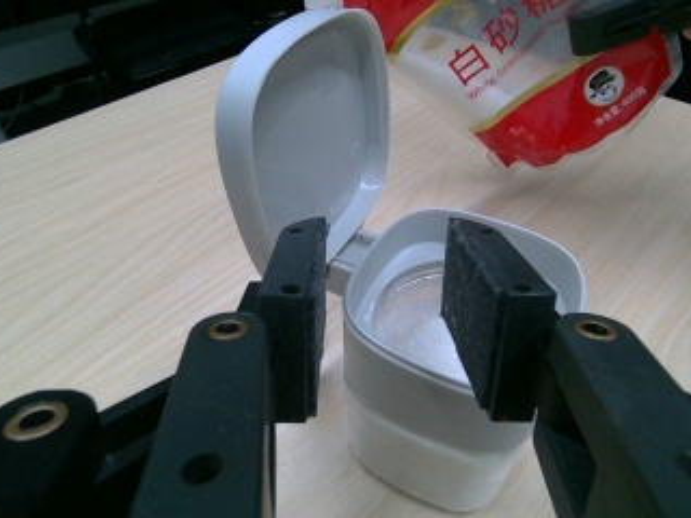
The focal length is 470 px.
Question: Let me know whether the container located at <417, 415> is farther from the camera than 0.06m.
Answer: Yes.

Question: What's the z-distance of pixel <625, 117> from the camera? A rough figure will do.
Answer: 0.28m from the camera.

Question: What's the distance to pixel <132, 232> from the camera position? A rough figure will do.
Answer: Around 0.34m.

Question: please estimate depth for pixel <212, 251>
A rough figure will do.
Answer: Its depth is about 0.32m.

Question: I want to know how far pixel <461, 307> is from the camera. A rough figure will do.
Answer: Close to 0.10m.

Question: Quick one: depth of pixel <320, 430>? A rough figure will do.
Answer: Roughly 0.23m.

